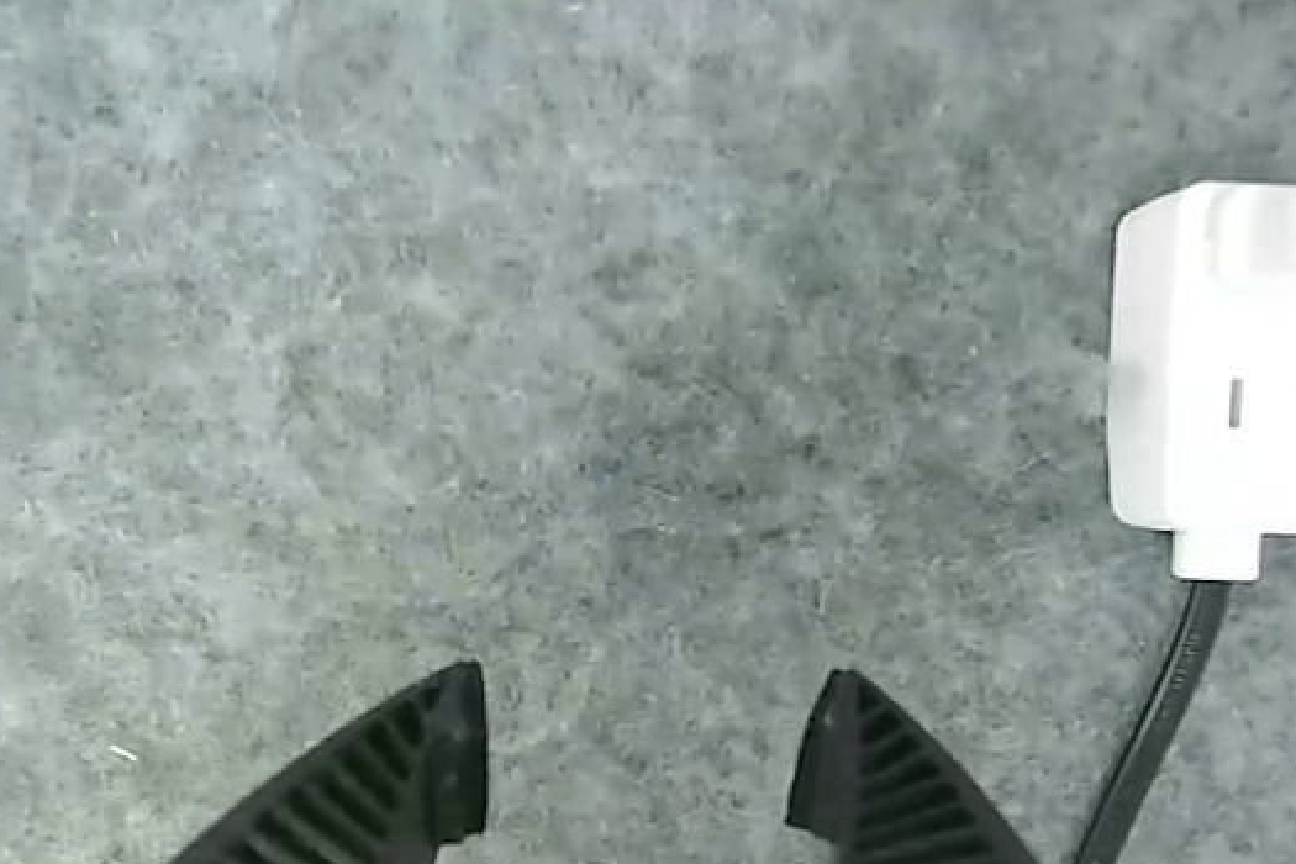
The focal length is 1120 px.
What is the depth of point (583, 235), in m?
0.173
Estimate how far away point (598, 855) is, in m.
0.175
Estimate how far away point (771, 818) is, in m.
0.175
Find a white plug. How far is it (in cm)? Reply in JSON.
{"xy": [1230, 282], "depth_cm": 15.7}
